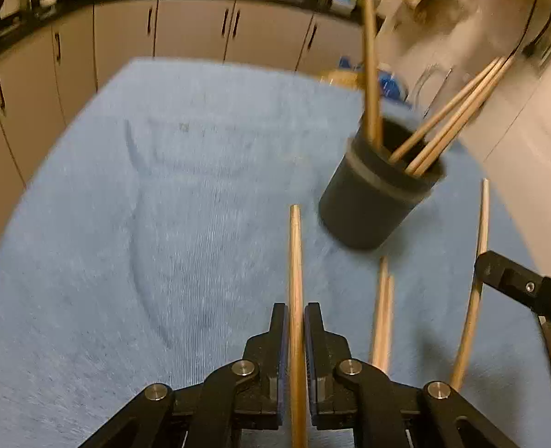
- Pixel (x=340, y=176) is how far from the camera, in metres? Tell me briefly.
- About 0.224 m from the camera.
- Pixel (x=181, y=164) is how far from the camera, in metres? Tell me briefly.
- About 0.272 m from the camera.
- Pixel (x=383, y=385) is how far from the camera, in metres? Tell me briefly.
- About 0.067 m from the camera.
- Pixel (x=401, y=369) is how far from the camera, in metres? Tell me briefly.
- About 0.185 m from the camera.
- Pixel (x=497, y=342) is how far from the camera, in metres? Tell me briefly.
- About 0.214 m from the camera.
- Pixel (x=380, y=271) is how far from the camera, in metres? Tell me briefly.
- About 0.241 m from the camera.
